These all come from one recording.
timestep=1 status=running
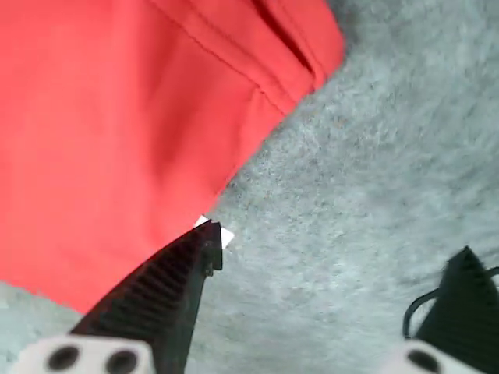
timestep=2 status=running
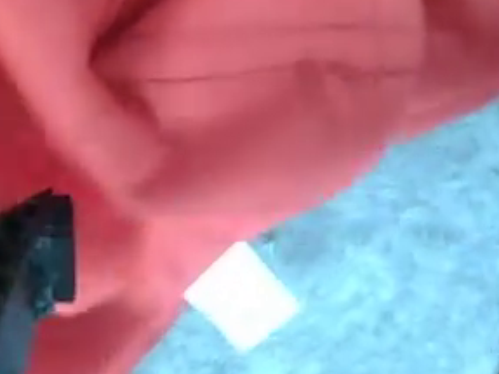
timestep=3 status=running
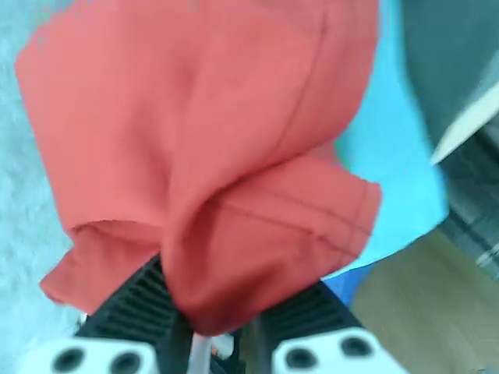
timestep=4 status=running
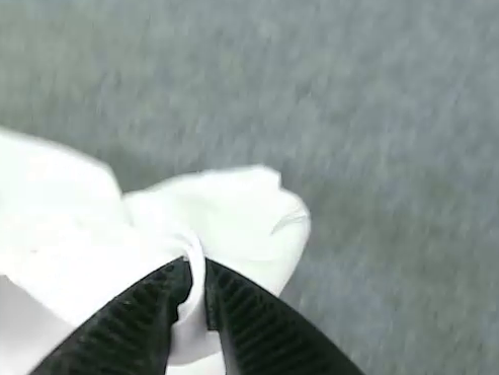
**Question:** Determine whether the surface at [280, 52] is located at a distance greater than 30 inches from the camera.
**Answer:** no

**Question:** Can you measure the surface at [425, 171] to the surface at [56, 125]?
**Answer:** 10.3 inches

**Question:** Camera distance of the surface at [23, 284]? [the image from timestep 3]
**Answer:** 10.7 inches

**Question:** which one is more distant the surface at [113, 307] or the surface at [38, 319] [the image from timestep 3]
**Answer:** the surface at [38, 319]

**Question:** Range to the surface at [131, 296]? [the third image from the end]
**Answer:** 7.0 inches

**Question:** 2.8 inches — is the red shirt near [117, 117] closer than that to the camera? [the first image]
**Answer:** no

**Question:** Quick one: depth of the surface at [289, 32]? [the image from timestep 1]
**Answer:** 5.3 inches

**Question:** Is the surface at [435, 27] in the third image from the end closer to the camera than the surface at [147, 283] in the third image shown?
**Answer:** no

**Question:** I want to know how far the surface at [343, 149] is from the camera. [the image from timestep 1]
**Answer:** 6.1 inches

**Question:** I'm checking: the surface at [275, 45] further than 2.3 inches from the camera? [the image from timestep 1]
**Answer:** yes

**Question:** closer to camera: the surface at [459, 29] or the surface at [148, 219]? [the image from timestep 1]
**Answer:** the surface at [459, 29]

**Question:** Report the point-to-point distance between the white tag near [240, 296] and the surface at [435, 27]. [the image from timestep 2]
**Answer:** 2.9 inches

